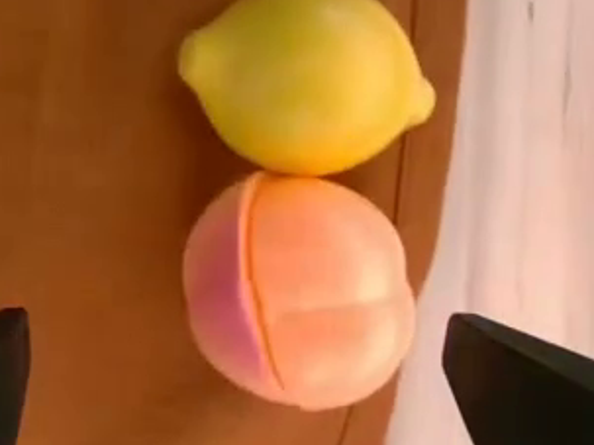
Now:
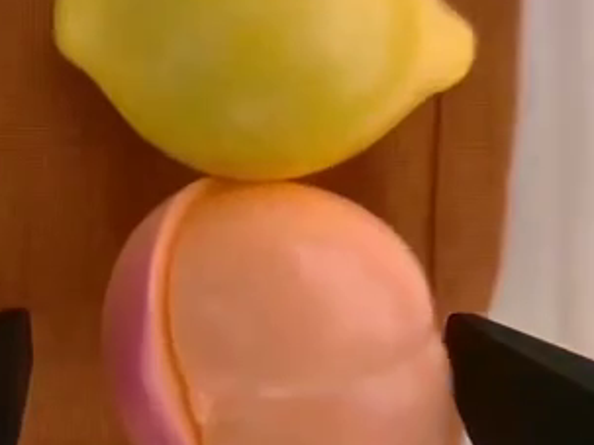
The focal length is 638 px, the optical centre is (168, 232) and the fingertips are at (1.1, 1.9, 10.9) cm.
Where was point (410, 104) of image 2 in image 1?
[397, 136]
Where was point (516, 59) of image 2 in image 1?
[454, 115]
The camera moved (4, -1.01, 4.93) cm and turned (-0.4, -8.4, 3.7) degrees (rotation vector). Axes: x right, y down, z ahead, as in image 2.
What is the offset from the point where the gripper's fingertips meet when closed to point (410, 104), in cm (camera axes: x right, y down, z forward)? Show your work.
In image 1: (397, 136)
Lens distortion: small
Corrected for the turn = (397, 136) rotated by (0.4, 8.4, -3.7) degrees = (502, 106)
Shift in x = 502 - 410 = 92 px
Pixels from centre = 502 - 168 = 334 px
Depth = (focal length * move right - pixels from centre * move ahead) / shift = (638 * 4 - 334 * 4.93) / 92 = (2552 - 1646.62) / 92 = 905.38 / 92 = 9.8 cm
Right of the camera = (x - centre x) * depth / focal length = (410 - 168) * 9.8 / 638 = 3.7 cm
Down from the camera = (y - centre y) * depth / focal length = (104 - 232) * 9.8 / 638 = -2.0 cm
Offset = (right, down, depth) - fingertips = (3.7, -2.0, 9.8) - (1.1, 1.9, 10.9) = (2.6, -3.9, -1.1) cm
Between the fingers? no
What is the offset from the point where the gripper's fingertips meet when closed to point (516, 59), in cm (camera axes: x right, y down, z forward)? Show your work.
In image 1: (454, 115)
Lens distortion: small
Corrected for the turn = (454, 115) rotated by (0.4, 8.4, -3.7) degrees = (566, 78)
Shift in x = 566 - 516 = 50 px
Pixels from centre = 566 - 168 = 398 px
Depth = (focal length * move right - pixels from centre * move ahead) / shift = (638 * 4 - 398 * 4.93) / 50 = (2552 - 1962.14) / 50 = 589.86 / 50 = 11.8 cm
Right of the camera = (x - centre x) * depth / focal length = (516 - 168) * 11.8 / 638 = 6.4 cm
Down from the camera = (y - centre y) * depth / focal length = (59 - 232) * 11.8 / 638 = -3.2 cm
Offset = (right, down, depth) - fingertips = (6.4, -3.2, 11.8) - (1.1, 1.9, 10.9) = (5.3, -5.1, 0.9) cm
Between the fingers? no
